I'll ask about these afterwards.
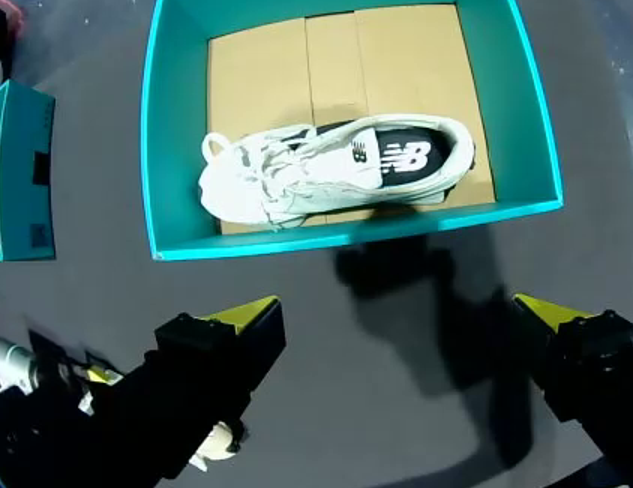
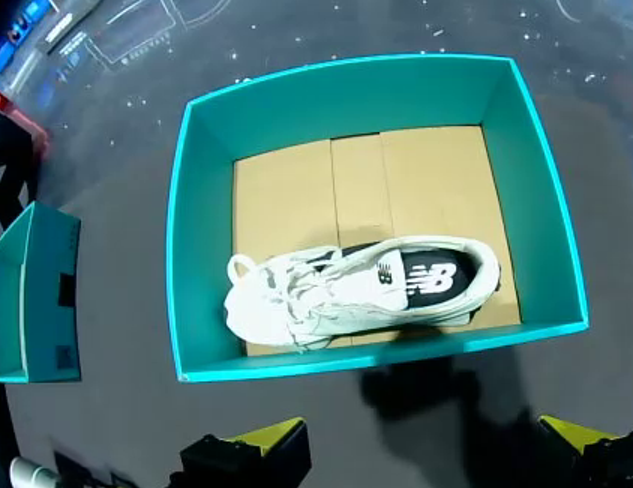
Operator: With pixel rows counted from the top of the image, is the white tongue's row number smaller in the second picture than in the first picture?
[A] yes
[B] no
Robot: [B]
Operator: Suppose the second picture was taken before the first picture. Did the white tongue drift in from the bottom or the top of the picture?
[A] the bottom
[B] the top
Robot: [A]
